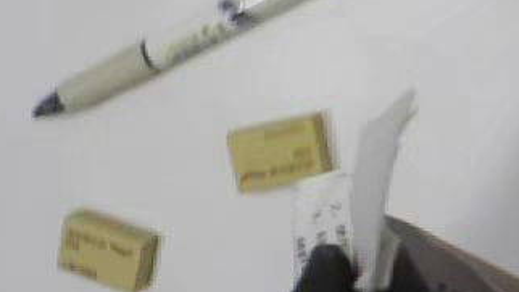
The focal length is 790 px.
the eraser @ x=103, y=249 max extent = 3 cm
